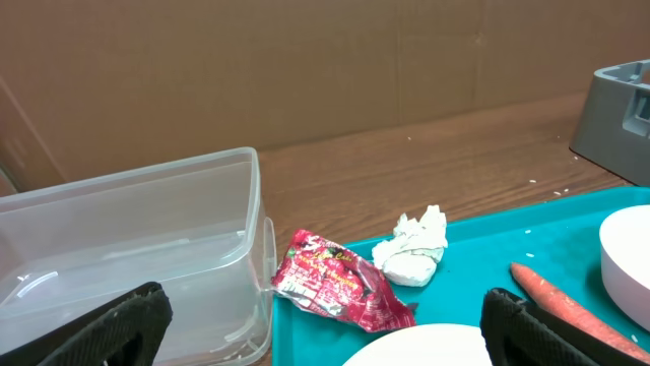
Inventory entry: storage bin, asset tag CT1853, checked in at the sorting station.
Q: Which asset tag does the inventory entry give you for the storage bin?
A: The asset tag for the storage bin is CT1853.
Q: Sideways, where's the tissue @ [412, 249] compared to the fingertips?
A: I'd say 7.7 cm right.
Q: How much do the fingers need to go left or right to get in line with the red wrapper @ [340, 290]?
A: Around 1.3 cm right.
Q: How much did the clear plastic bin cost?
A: Can't tell from the photo.
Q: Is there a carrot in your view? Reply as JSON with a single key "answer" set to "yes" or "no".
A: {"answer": "yes"}
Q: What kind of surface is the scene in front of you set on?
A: It's a brown surface with a wood-grain look.
